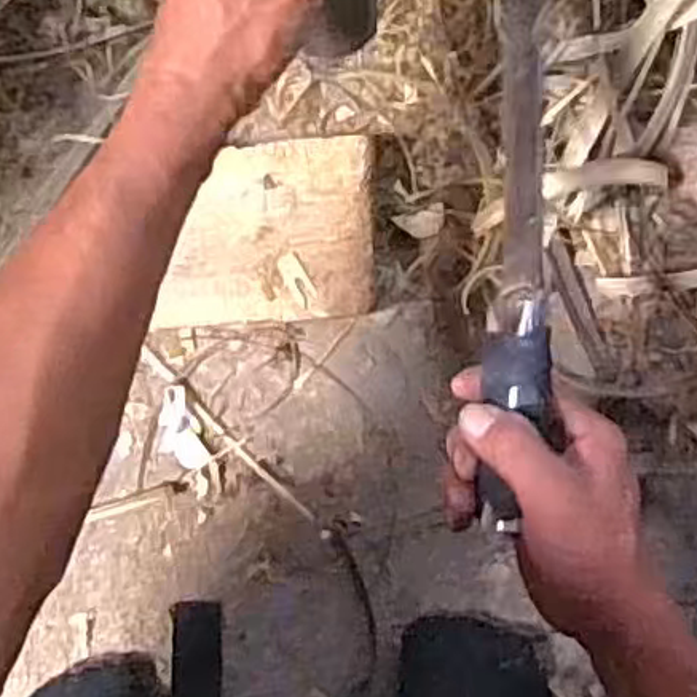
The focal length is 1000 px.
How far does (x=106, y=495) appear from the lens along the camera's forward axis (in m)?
0.666

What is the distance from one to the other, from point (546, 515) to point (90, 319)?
217 mm

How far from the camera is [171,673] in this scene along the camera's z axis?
654 millimetres

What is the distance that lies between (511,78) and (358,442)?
0.259 m

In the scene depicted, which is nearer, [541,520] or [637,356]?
[541,520]

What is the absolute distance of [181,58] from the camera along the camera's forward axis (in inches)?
16.18

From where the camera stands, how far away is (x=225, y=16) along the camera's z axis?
404 millimetres

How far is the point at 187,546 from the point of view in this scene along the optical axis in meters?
0.662

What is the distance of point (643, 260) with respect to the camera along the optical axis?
0.677m

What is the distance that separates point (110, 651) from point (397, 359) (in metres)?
0.266

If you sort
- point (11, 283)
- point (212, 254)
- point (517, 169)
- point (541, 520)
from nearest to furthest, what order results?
point (11, 283) → point (541, 520) → point (517, 169) → point (212, 254)

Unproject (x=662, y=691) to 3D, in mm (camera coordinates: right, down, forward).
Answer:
(141, 153, 442)

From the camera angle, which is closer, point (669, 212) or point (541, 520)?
point (541, 520)

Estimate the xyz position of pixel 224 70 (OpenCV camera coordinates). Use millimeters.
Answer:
(-50, -113, 411)

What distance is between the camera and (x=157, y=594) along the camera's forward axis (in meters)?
0.659

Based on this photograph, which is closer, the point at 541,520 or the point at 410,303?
the point at 541,520

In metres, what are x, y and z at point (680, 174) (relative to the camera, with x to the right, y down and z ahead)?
(0.208, -0.109, 0.624)

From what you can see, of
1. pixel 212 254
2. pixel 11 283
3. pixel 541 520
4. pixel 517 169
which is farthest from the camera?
pixel 212 254

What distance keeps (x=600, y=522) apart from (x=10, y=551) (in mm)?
254

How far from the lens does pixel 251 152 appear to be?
0.629 meters

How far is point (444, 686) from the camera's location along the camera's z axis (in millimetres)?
648

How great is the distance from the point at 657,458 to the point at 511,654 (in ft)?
0.520

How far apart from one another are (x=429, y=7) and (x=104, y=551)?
0.414 m
